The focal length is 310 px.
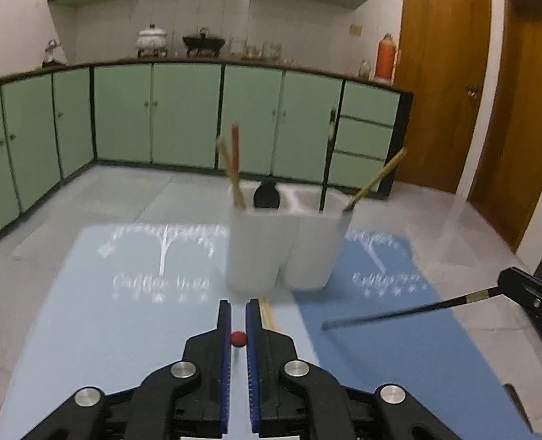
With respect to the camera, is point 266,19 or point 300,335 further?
point 266,19

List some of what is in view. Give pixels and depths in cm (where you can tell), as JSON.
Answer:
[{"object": "white utensil holder", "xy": [277, 245], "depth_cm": 37.0}, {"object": "red-ended wooden chopstick", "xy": [238, 338]}, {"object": "black utensil", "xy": [267, 195], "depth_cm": 39.5}, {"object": "light blue mat", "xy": [115, 340], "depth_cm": 29.0}]

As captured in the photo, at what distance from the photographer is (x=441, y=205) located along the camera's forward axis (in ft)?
7.439

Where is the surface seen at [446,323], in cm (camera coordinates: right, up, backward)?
(26.4, -14.8, -38.9)

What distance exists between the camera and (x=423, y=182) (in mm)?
2575

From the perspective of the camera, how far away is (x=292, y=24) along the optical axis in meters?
2.011

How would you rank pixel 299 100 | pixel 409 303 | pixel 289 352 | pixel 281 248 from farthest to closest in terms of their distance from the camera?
pixel 299 100, pixel 409 303, pixel 281 248, pixel 289 352

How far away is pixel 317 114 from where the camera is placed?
6.012 ft

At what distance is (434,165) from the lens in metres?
2.489

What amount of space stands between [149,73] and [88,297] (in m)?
1.829

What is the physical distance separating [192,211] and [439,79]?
7.273 ft

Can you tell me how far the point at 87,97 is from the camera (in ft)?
5.750

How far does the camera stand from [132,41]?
2.061 metres

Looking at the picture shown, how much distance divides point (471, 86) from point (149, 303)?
2.891 m

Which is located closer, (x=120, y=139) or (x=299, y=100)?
(x=299, y=100)

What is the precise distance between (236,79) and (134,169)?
0.955m

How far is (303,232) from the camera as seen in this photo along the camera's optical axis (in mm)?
369

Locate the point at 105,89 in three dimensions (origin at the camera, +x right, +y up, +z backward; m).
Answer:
(-1.108, 0.919, -1.772)
